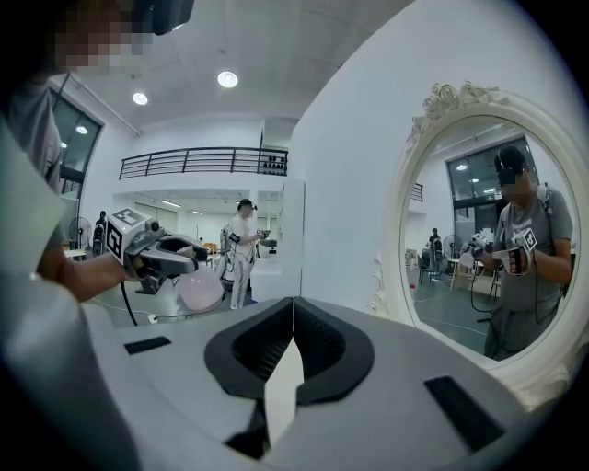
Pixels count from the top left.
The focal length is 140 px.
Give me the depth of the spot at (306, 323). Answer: 0.086 metres
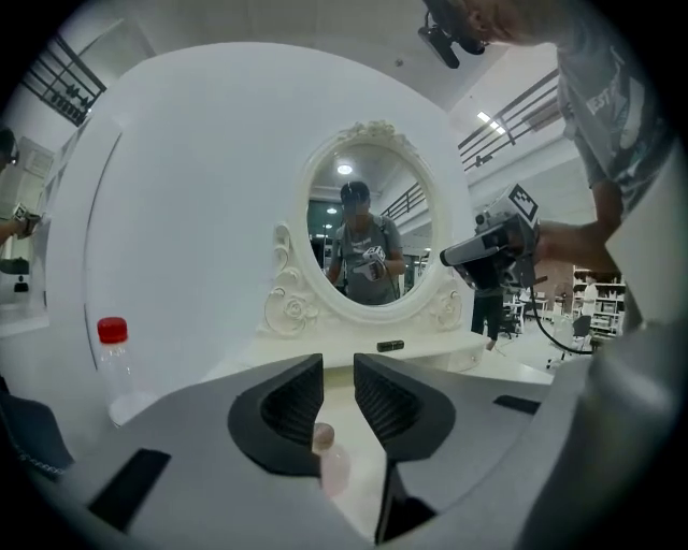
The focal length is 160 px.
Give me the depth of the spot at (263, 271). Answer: 0.412 metres
